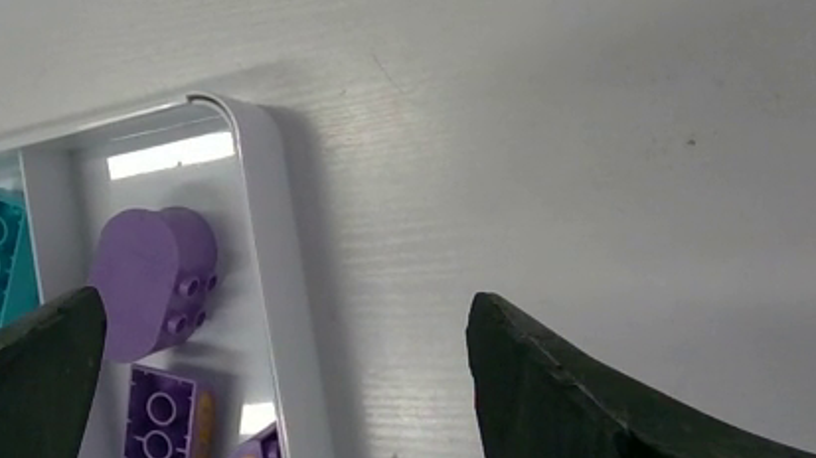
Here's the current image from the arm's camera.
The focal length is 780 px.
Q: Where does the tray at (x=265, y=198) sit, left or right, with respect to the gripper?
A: Easy: left.
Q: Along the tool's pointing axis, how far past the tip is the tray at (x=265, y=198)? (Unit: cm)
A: That'd be 11.4 centimetres.
